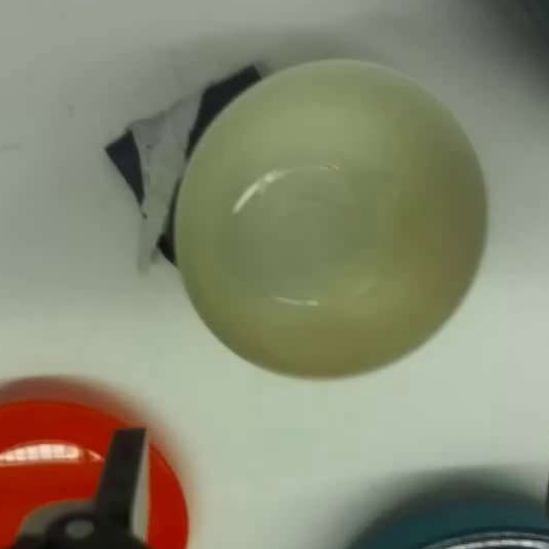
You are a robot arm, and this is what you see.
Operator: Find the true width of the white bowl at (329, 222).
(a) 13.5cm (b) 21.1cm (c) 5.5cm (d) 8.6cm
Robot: (d)
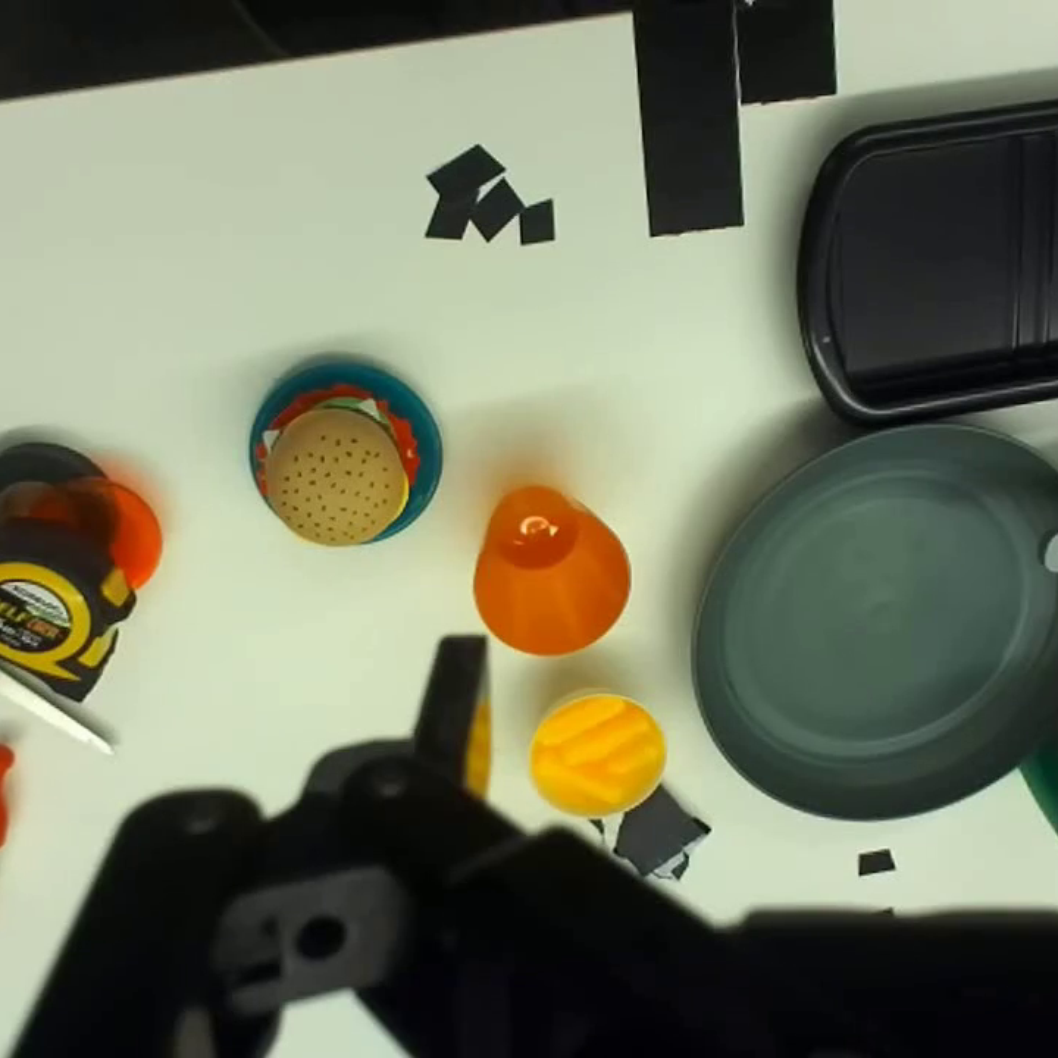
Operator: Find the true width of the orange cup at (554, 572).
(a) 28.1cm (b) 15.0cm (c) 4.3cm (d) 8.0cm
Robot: (d)
